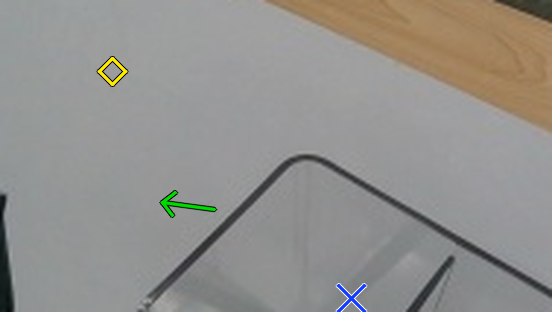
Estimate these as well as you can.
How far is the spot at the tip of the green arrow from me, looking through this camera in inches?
Approx. 10.8 in.

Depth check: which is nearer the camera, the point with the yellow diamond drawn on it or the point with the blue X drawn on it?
The point with the blue X drawn on it.

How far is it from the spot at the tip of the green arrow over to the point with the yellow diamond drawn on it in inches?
Approx. 3.6 in.

